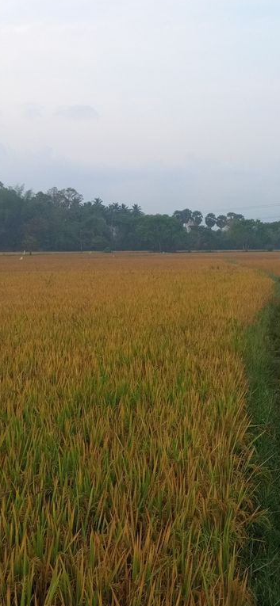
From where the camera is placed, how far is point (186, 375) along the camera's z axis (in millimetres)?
4153

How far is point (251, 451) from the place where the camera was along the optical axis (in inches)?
112

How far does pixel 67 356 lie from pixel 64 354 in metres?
0.05

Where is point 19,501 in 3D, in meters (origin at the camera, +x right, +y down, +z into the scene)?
(-0.57, 0.95, 2.09)

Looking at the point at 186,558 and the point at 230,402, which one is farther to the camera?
the point at 230,402

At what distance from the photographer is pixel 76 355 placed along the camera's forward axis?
4891mm

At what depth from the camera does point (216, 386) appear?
12.7 feet

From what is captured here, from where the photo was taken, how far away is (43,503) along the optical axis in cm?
210

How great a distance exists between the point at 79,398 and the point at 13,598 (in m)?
2.05

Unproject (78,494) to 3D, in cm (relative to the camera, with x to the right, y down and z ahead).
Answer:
(-30, 94, 215)

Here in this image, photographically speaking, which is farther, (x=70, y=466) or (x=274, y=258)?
(x=274, y=258)

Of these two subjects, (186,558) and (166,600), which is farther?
(186,558)

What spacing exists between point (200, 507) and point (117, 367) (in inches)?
96.5

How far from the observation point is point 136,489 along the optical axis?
7.45 ft

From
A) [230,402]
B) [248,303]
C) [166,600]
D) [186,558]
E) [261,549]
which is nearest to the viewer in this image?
[166,600]

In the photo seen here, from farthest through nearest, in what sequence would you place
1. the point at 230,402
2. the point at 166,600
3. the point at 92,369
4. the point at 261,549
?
the point at 92,369, the point at 230,402, the point at 261,549, the point at 166,600

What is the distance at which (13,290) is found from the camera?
13980mm

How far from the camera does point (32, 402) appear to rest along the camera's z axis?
3449 millimetres

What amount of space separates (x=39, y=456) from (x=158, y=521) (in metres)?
0.92

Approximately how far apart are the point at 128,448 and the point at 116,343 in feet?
9.47

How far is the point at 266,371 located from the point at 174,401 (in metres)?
2.48

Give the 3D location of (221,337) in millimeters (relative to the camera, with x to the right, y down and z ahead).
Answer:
(1152, 497, 6040)

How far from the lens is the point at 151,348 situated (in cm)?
520
